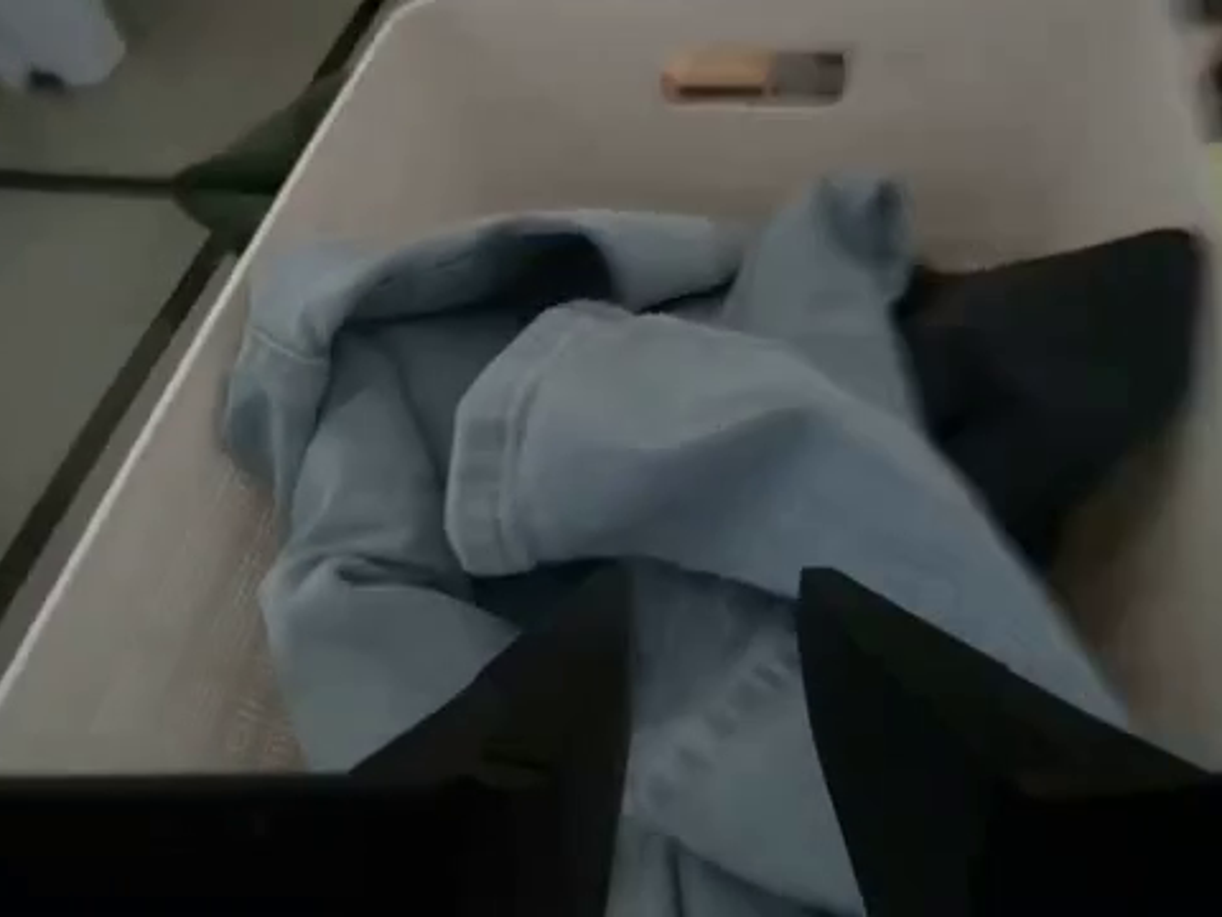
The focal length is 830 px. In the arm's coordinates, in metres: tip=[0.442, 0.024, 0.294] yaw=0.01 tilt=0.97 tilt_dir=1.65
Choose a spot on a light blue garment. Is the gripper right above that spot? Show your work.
Light blue garment: pixel (665, 434)
Where the gripper would land: (736, 779)
Error right in the image ≈ -0.011 m
Error up in the image ≈ 0.069 m
Image right, in the arm's axes = (cos(yaw), sin(yaw)) = (cos(0.01), sin(0.01)) = (1.000, 0.010)
Image up, in the arm's axes = (-sin(yaw), cos(yaw)) = (-0.010, 1.000)
Move = error right * image right + error up * image up = -0.011 * (1.000, 0.010) + 0.069 * (-0.010, 1.000) = (-0.012, 0.069) m
Target = tip + move = (0.442, 0.024) + (-0.012, 0.069) = (0.430, 0.093) m
Distance to move = sqrt((-0.012)^2 + 0.069^2) = 0.070 m
Lined up (within 0.02 m)? 0.070 >= 0.02, so no
